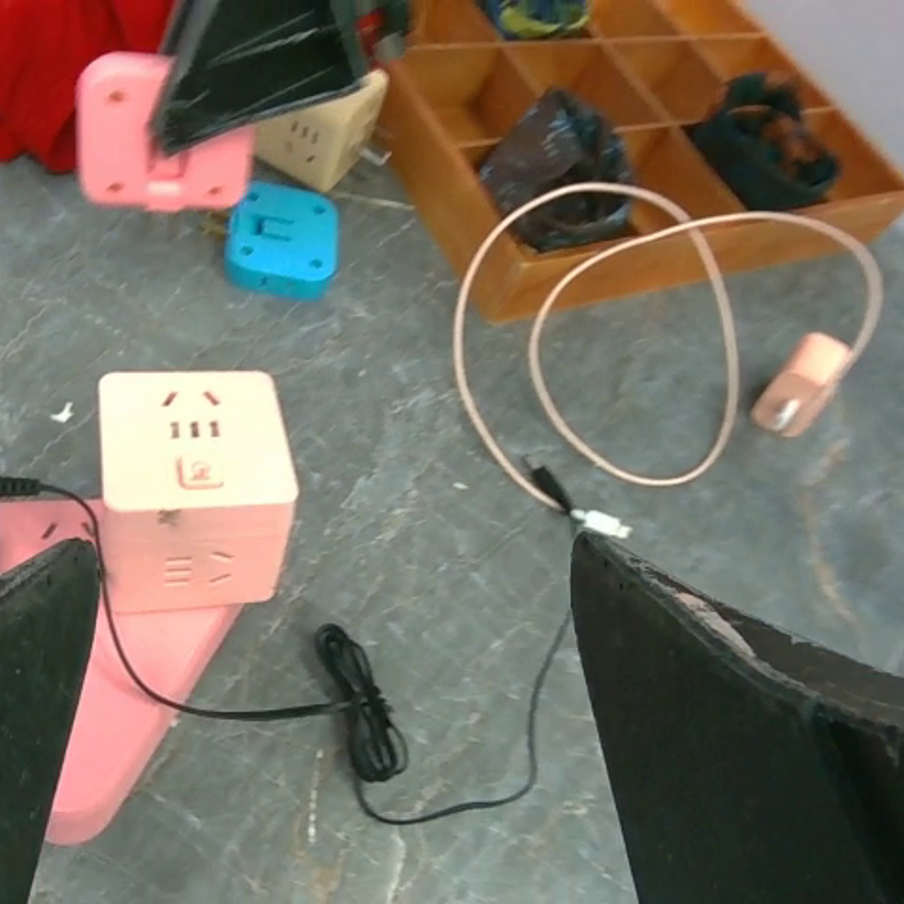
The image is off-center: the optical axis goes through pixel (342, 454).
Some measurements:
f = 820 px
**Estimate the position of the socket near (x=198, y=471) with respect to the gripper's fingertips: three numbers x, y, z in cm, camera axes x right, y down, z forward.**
[-4.2, -1.3, 10.0]

